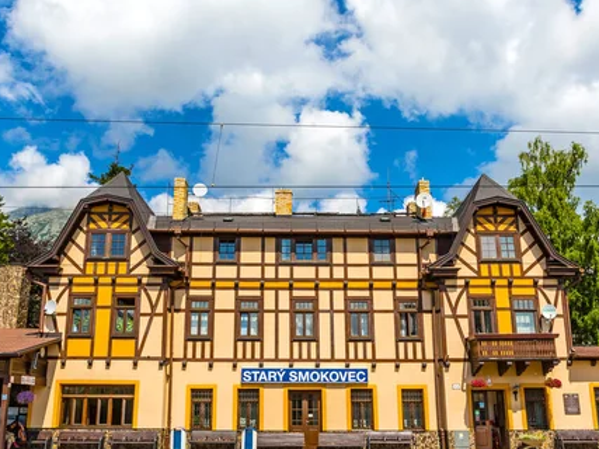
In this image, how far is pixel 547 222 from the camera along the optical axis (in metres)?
33.3

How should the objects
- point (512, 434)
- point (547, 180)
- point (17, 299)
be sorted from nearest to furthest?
point (512, 434)
point (17, 299)
point (547, 180)

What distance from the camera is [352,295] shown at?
81.4 feet

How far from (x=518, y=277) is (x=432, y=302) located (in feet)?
11.8

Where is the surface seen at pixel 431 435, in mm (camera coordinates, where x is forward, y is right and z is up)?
(23316, 5024, -8039)

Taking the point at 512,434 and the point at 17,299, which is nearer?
the point at 512,434

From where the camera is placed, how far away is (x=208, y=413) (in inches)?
934

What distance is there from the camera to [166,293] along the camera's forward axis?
956 inches

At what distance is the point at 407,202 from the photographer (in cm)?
2814

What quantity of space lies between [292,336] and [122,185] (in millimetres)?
9353

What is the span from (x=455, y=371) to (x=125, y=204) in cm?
1457

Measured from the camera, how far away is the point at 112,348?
23.8 metres

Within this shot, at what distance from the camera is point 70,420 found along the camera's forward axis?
23.3 meters

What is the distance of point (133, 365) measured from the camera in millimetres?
23529

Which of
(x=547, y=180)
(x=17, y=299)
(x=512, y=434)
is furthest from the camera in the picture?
(x=547, y=180)

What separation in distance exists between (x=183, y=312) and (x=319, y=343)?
5.53m

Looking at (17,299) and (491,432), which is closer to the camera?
(491,432)

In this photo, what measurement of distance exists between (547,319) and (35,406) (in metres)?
19.7

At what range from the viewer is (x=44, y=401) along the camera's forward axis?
2326 cm

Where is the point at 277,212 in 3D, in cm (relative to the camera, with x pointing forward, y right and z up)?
(2756, -99, 53)

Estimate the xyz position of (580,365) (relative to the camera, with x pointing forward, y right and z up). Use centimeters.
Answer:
(2361, 1091, -548)

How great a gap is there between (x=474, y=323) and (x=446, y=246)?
3.48 metres

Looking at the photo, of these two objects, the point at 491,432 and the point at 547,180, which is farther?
the point at 547,180
